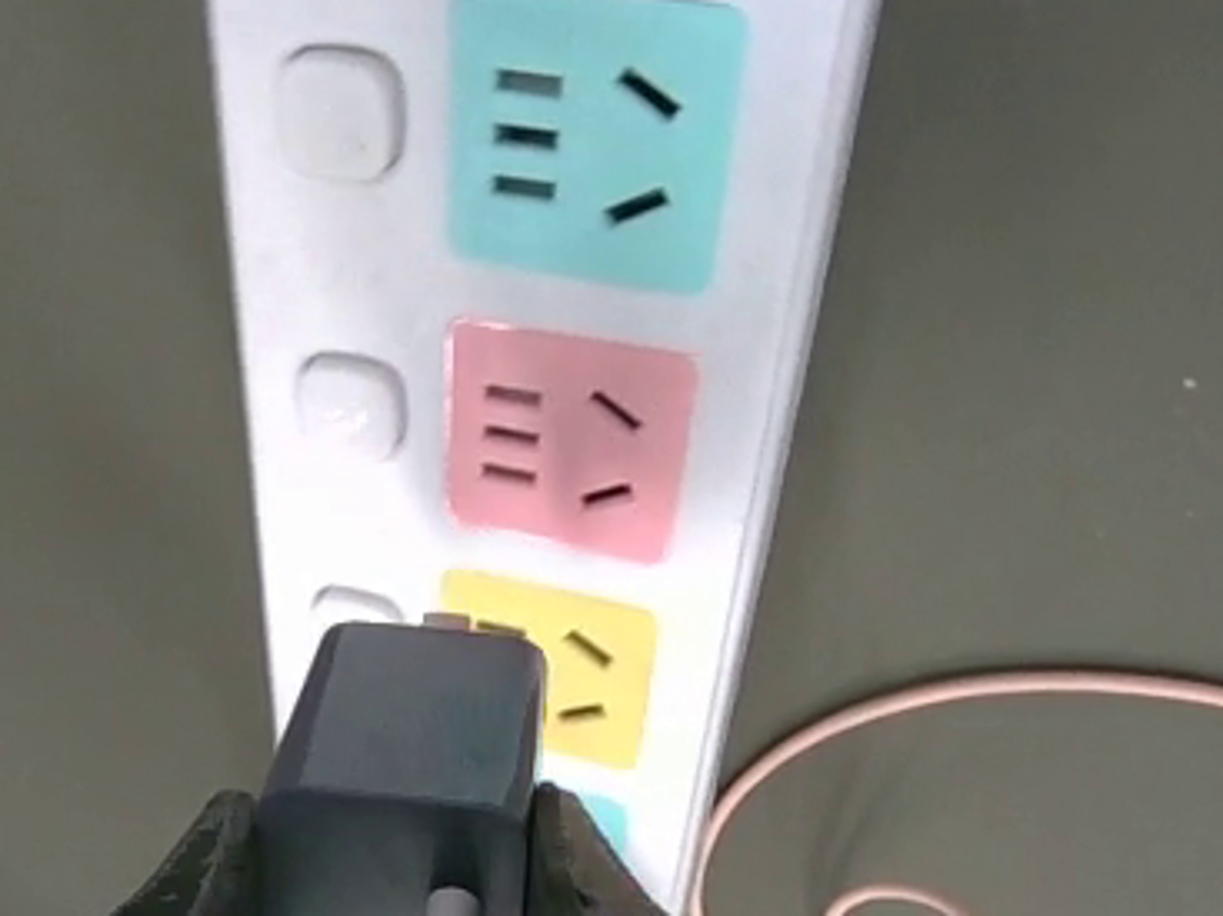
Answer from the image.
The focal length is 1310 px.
Prompt: Tell me: the teal socket at (591, 131) or the grey plug at (411, 777), which is nearer the camera?
Response: The grey plug

Prompt: I'd like to know the width of the pink socket at (574, 451). Use centimetres.
Response: 3.4 centimetres

Prompt: Please tell me the depth of the yellow socket at (591, 674) as seen from the camera. Use centimetres.
Response: 20.5 centimetres

